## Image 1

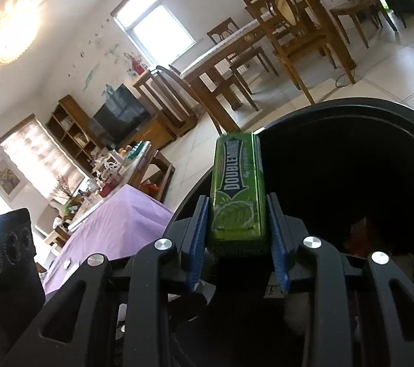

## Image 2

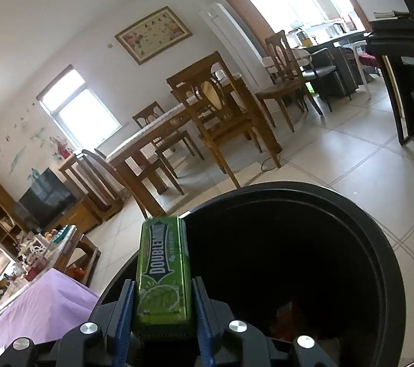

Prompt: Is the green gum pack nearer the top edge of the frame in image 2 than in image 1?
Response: No.

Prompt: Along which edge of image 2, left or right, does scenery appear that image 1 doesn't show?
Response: Right.

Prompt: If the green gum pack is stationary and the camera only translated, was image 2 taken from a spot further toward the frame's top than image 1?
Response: Yes.

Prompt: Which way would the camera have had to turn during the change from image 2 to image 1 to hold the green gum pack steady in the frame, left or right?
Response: Right.

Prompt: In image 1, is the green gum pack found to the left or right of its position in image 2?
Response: Right.

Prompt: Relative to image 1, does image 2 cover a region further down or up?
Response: Up.

